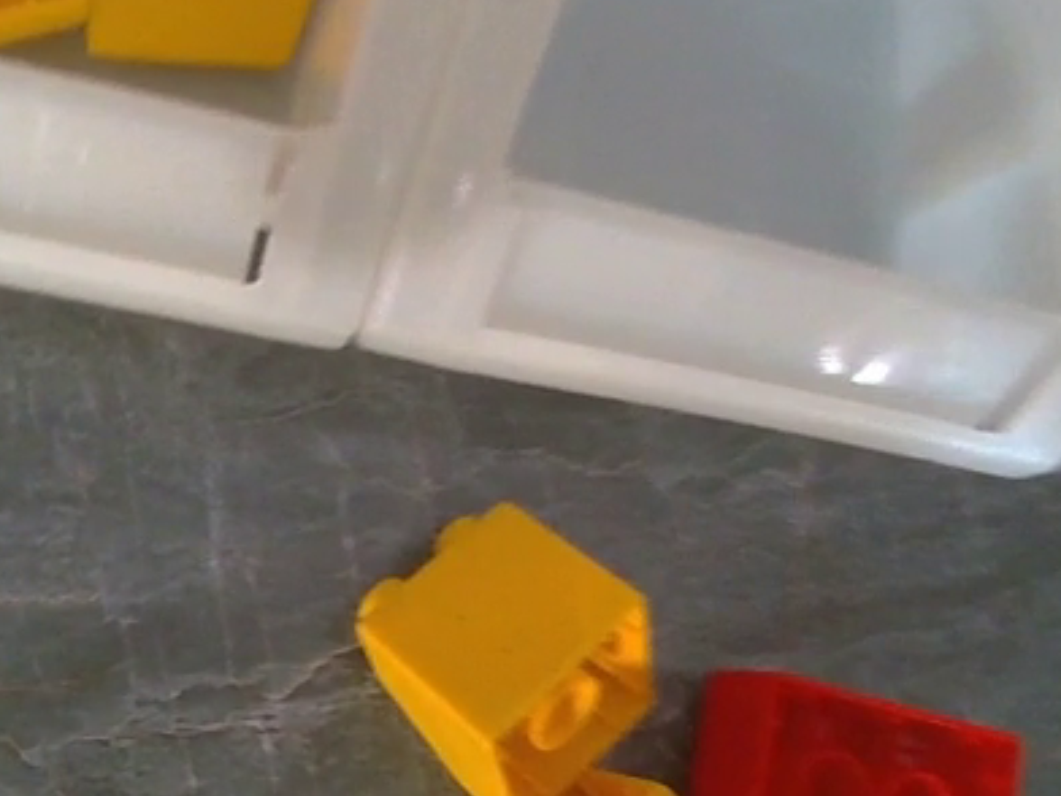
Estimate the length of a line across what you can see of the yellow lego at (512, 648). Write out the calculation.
Actual size ≈ 4.1 cm
Edges: (431, 561), (607, 749)
Size in pixels = √((607 - 431)² + (749 - 561)²) = 258 px
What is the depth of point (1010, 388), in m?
0.166
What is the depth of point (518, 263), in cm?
14.2
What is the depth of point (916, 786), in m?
0.170
